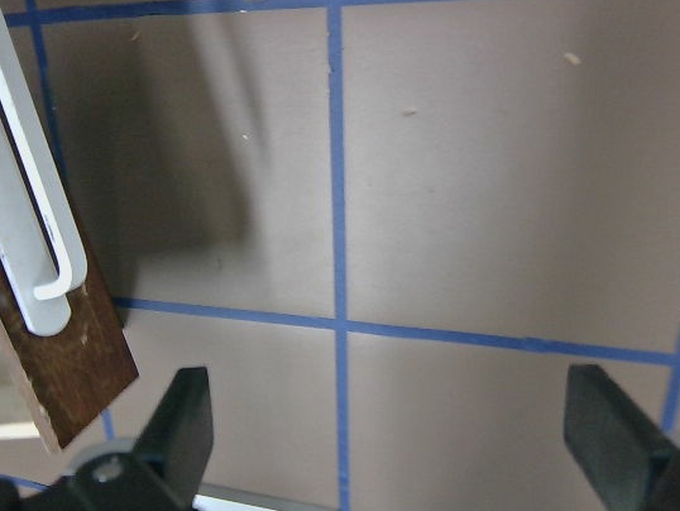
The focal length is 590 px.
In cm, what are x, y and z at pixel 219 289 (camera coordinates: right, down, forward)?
(-9.7, 2.7, 48.0)

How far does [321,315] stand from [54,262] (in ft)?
0.675

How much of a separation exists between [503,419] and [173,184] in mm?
310

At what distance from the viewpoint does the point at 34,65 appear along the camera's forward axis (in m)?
0.450

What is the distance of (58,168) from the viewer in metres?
0.479

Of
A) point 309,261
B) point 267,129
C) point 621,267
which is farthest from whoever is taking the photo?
point 309,261

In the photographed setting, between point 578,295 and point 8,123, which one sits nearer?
point 8,123

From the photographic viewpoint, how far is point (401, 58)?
37.4 centimetres

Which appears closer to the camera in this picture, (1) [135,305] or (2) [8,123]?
(2) [8,123]

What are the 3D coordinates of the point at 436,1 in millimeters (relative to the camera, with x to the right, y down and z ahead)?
(59, -155, 356)

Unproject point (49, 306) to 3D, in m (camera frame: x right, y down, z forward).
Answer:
(-0.154, 0.027, 0.316)

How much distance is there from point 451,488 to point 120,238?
0.341 metres

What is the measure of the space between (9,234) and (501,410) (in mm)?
350

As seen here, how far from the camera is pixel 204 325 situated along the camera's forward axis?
0.498 metres

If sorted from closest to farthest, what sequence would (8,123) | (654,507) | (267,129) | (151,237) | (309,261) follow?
(654,507) → (8,123) → (267,129) → (309,261) → (151,237)

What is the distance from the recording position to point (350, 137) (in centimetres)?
40.3

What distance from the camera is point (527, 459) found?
1.509 ft

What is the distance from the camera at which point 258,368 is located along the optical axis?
0.499m

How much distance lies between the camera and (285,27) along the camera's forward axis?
38.7 cm

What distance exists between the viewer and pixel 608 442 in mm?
121

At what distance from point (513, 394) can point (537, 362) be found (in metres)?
0.033

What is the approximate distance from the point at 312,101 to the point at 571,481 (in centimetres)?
34.4

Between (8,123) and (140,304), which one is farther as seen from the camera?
(140,304)
